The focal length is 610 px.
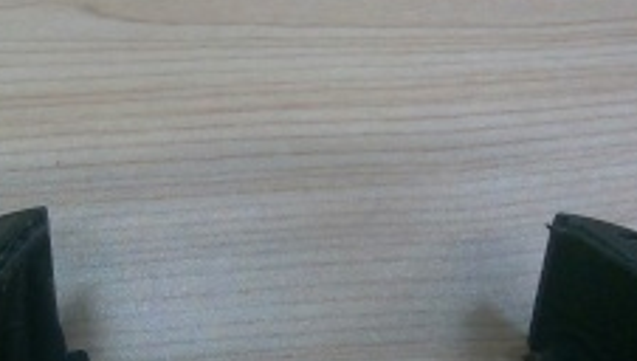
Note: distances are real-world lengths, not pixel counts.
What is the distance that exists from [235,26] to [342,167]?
4.2 centimetres

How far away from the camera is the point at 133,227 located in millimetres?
112

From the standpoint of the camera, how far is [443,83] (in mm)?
137

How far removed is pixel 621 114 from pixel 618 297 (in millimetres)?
72

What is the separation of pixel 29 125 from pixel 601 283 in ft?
0.344

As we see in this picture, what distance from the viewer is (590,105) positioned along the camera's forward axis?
0.139 metres

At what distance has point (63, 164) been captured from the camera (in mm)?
116

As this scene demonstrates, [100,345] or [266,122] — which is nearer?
[100,345]

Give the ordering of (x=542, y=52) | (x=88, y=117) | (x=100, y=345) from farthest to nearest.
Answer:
(x=542, y=52) > (x=88, y=117) > (x=100, y=345)

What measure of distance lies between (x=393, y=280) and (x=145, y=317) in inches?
1.79

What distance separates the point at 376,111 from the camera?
13.1 centimetres

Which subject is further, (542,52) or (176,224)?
(542,52)

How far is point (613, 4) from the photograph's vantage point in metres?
0.154

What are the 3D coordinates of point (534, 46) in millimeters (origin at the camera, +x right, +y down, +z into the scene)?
(47, -29, 145)

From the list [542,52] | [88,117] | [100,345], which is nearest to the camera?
[100,345]

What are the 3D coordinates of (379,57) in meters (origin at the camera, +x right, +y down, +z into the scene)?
(0.013, -0.026, 0.138)

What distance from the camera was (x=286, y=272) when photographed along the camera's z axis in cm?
11.2

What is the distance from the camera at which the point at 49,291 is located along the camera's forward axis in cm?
8.5

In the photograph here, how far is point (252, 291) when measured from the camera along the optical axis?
4.29 inches

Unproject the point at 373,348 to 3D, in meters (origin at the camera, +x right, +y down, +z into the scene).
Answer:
(0.009, 0.029, 0.107)

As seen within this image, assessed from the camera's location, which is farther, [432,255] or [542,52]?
[542,52]

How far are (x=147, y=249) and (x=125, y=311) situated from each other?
0.041ft
